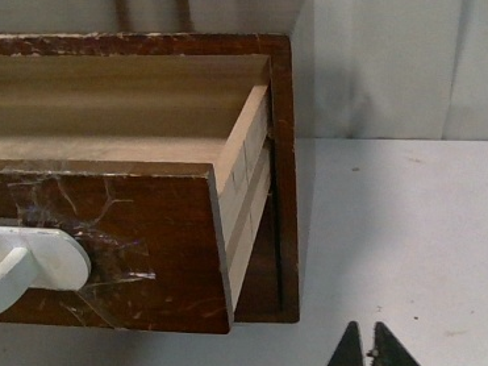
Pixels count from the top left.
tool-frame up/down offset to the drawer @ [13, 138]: 7.2 cm down.
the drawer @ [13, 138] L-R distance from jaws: 22.7 cm to the left.
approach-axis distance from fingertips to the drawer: 28.2 cm.
